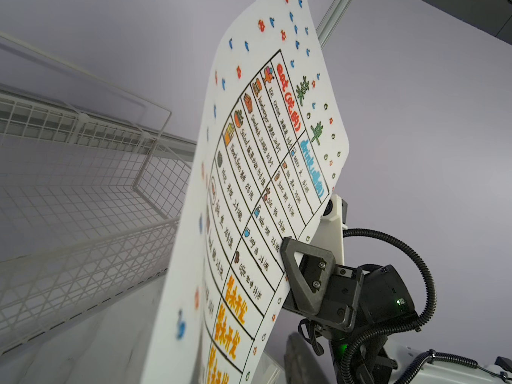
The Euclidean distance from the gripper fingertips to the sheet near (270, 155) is 13.2 centimeters.
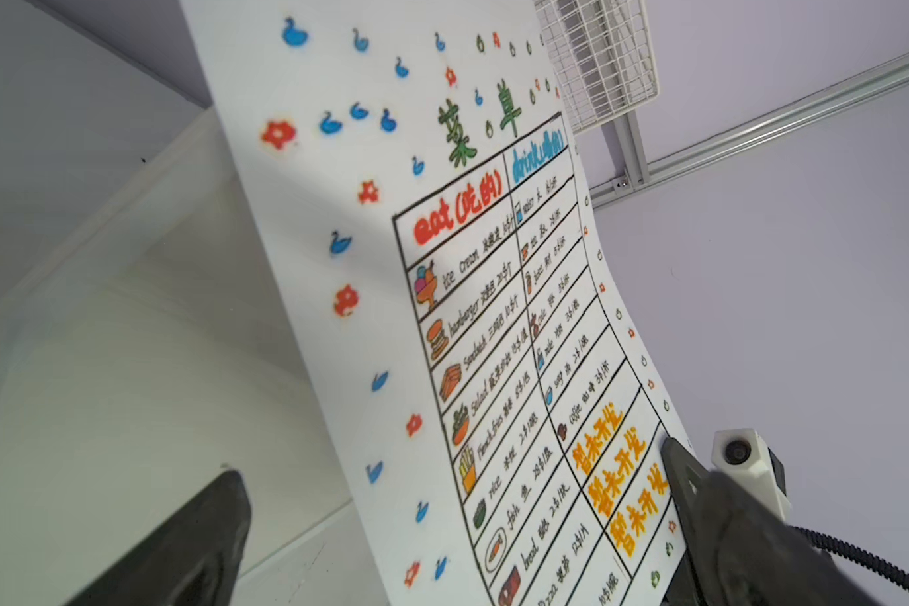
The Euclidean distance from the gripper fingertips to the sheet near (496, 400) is 7.9 centimeters.
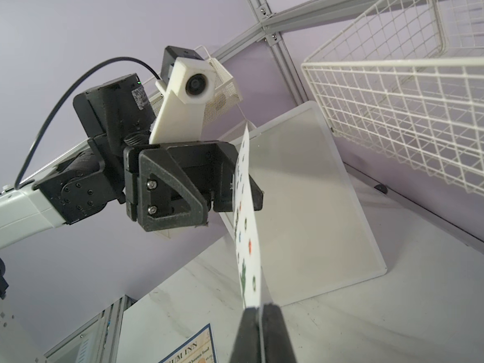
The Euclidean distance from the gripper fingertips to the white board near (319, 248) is 41.2 centimeters.
